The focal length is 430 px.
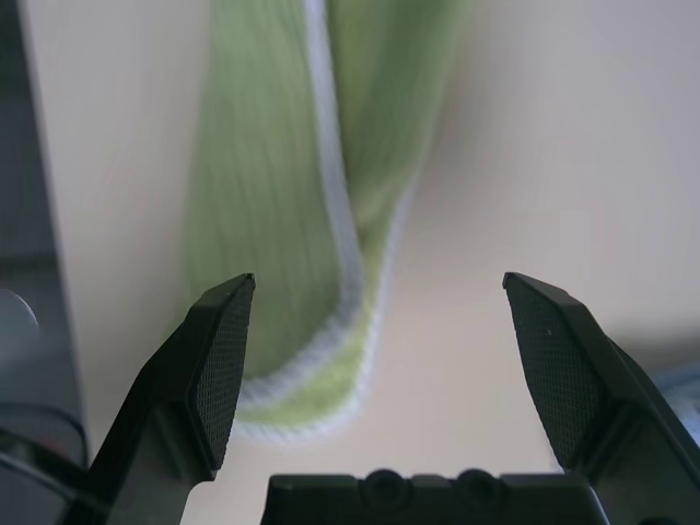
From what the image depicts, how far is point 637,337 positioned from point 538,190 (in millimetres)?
98

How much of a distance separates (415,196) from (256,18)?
10.9cm

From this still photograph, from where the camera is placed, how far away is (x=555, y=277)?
0.225 m

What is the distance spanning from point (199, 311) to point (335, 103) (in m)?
0.135

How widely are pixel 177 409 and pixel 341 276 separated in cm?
14.0

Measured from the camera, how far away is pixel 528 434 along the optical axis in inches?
9.36

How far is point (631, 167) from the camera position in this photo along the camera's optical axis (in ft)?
0.729

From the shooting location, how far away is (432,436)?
23.3cm

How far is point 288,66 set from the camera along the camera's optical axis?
195 millimetres

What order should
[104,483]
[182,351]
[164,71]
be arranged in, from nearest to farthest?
[104,483] < [182,351] < [164,71]

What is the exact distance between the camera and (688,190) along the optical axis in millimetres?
223

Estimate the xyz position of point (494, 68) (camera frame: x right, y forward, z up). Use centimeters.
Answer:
(7.4, 20.9, 9.5)

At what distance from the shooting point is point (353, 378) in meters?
0.223

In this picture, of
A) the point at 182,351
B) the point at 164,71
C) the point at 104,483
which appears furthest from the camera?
the point at 164,71

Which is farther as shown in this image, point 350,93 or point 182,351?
point 350,93

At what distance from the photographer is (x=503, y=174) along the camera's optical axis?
0.217 m

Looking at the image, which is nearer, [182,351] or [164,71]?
[182,351]

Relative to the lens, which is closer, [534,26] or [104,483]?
[104,483]

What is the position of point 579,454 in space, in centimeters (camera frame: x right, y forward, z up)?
(4.7, 8.5, -3.8)

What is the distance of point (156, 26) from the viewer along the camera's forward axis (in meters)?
0.192

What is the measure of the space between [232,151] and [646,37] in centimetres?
21.4

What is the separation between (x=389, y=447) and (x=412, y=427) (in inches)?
0.65

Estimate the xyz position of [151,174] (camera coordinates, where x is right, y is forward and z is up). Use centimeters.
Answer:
(-8.9, 19.8, 4.0)
